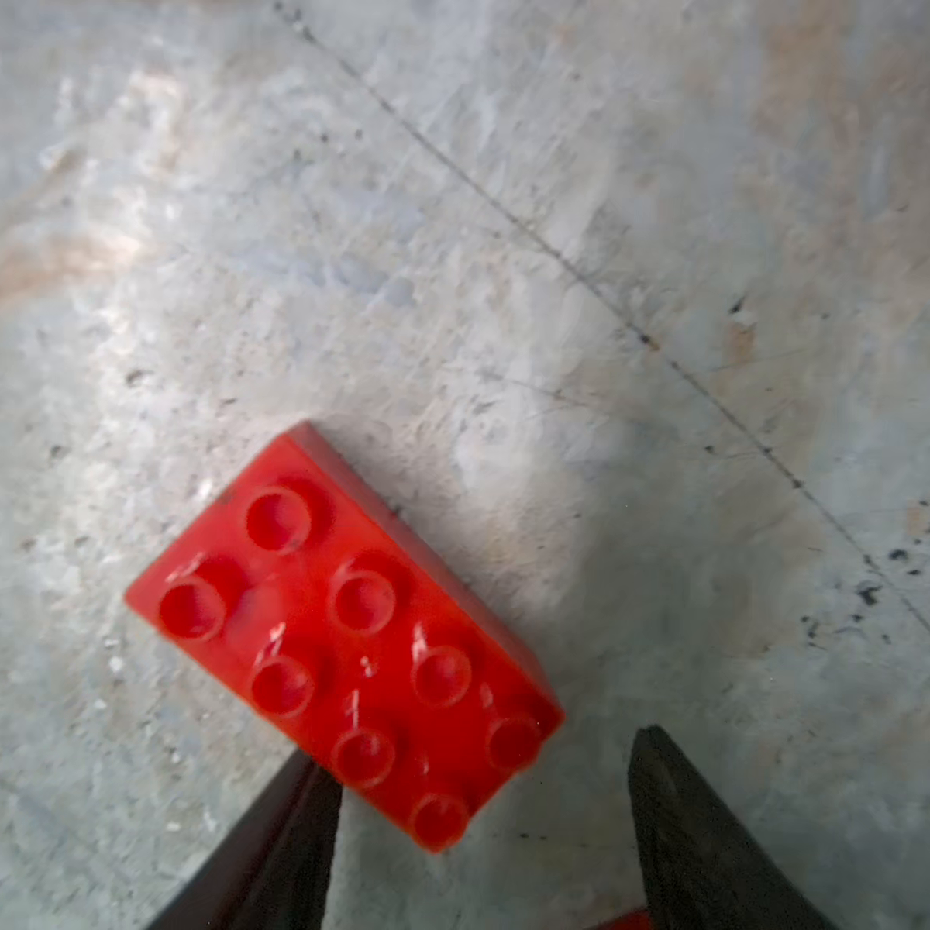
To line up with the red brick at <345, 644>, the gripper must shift left.
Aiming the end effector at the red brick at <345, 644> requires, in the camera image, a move up.
